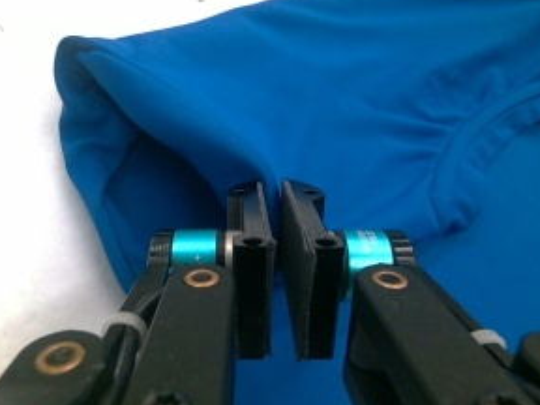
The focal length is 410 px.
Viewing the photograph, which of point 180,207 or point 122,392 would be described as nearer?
point 122,392

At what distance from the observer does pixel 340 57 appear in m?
0.200

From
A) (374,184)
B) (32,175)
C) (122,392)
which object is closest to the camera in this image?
(122,392)

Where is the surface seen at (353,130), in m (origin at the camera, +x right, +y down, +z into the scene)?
(0.037, -0.032, 0.185)

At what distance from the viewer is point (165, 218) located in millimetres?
132

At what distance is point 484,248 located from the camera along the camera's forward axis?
183 mm

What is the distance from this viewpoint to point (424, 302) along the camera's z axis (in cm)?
7.0

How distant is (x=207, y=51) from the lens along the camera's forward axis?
0.168 m

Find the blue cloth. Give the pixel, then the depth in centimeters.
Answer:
[362,90], 19.7 centimeters

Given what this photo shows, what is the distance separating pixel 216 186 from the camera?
13.2 cm

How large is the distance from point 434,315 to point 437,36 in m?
0.204

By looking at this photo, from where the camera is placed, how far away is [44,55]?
16.0cm

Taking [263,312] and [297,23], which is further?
[297,23]

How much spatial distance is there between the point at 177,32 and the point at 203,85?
0.083ft

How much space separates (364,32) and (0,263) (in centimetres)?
19.1

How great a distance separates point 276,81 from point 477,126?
0.108 meters

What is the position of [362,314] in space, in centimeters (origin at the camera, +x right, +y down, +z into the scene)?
(1.6, 2.0, 7.4)

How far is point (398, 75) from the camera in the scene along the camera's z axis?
208 mm
